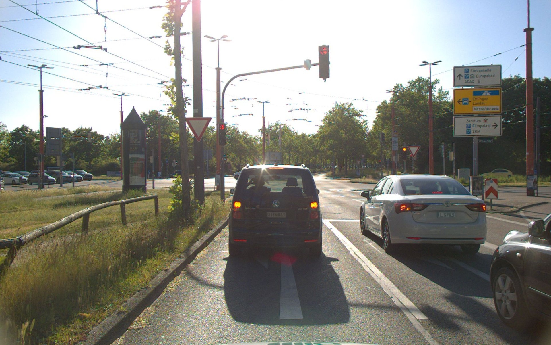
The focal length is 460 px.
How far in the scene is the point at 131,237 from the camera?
25.0 ft

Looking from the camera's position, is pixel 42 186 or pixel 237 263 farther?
pixel 42 186

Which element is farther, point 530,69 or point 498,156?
point 498,156

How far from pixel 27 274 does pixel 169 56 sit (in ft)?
26.2

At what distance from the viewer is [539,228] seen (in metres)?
4.21

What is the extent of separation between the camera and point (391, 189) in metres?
9.58

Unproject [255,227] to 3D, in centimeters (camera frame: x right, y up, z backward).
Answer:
(-42, -94, -792)

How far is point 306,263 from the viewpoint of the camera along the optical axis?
7.71 metres

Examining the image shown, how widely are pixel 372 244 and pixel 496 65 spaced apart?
638 inches

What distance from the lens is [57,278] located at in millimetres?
5080

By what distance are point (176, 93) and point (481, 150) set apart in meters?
69.0

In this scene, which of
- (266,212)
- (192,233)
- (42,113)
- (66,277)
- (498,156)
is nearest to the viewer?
(66,277)

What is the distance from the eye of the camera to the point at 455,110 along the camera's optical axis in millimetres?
22471

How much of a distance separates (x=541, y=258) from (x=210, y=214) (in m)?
10.1

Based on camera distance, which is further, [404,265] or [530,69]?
[530,69]

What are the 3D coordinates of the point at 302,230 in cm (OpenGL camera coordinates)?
(39, -99, -794)

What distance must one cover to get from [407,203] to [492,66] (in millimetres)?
16804

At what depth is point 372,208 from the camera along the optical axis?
34.5ft

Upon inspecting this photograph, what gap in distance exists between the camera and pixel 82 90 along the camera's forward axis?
22.3 m

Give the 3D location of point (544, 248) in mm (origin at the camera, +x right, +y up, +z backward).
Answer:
(2450, -693, -4294)

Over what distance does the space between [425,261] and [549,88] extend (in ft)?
216

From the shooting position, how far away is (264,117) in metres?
79.6

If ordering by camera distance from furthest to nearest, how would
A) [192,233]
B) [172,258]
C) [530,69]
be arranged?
[530,69] → [192,233] → [172,258]
